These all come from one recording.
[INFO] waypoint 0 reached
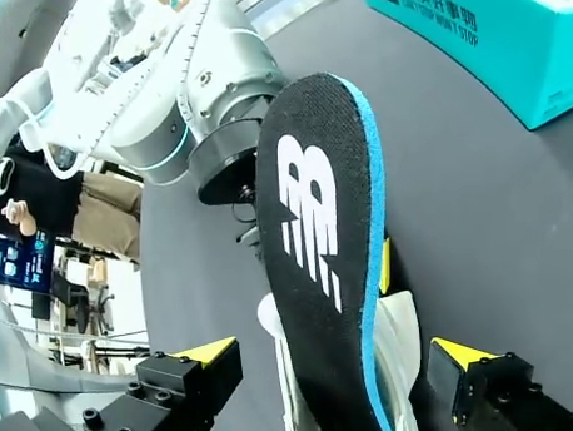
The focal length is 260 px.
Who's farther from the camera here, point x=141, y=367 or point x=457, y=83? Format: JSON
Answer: {"value": "point x=457, y=83"}
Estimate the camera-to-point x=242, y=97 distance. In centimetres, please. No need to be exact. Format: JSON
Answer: {"value_cm": 21}
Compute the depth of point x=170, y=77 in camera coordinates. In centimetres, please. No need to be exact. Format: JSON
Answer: {"value_cm": 23}
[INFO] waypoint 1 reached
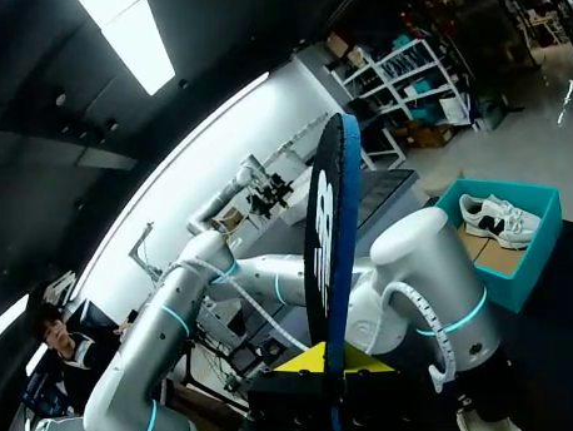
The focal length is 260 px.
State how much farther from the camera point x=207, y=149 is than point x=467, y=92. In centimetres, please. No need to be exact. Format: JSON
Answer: {"value_cm": 197}
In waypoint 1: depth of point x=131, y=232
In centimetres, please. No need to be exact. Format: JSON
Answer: {"value_cm": 433}
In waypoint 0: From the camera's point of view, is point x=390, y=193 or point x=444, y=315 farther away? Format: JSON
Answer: {"value": "point x=390, y=193"}
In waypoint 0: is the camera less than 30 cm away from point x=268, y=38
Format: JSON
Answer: {"value": false}
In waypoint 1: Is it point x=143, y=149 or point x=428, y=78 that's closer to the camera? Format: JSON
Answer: {"value": "point x=428, y=78"}
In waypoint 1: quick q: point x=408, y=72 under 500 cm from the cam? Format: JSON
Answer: {"value": true}
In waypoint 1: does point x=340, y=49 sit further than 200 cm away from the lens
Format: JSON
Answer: {"value": true}
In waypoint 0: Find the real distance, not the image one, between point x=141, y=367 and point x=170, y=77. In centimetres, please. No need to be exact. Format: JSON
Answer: {"value_cm": 27}
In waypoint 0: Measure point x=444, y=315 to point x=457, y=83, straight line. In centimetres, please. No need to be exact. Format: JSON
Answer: {"value_cm": 24}
